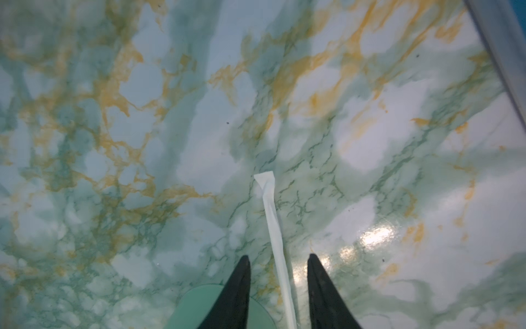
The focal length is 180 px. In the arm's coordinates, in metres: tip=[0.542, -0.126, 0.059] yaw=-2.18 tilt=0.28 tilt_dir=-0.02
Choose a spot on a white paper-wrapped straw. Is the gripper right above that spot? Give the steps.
White paper-wrapped straw: pixel (274, 222)
Going straight down, the gripper lands at: (283, 221)
Error right in the image ≈ -0.007 m
Error up in the image ≈ -0.001 m
Image right, in the arm's axes = (cos(yaw), sin(yaw)) = (cos(-2.18), sin(-2.18)) = (-0.572, -0.820)
Image up, in the arm's axes = (-sin(yaw), cos(yaw)) = (0.820, -0.572)
Move = error right × image right + error up × image up = -0.007 × (-0.572, -0.820) + (-0.001) × (0.820, -0.572) = (0.003, 0.006) m
Target = tip + move = (0.542, -0.126) + (0.003, 0.006) = (0.545, -0.120) m
Length of the move = √(0.003² + 0.006²) = 0.007 m
Lined up (within 0.02 m)? 0.007 < 0.02, so yes
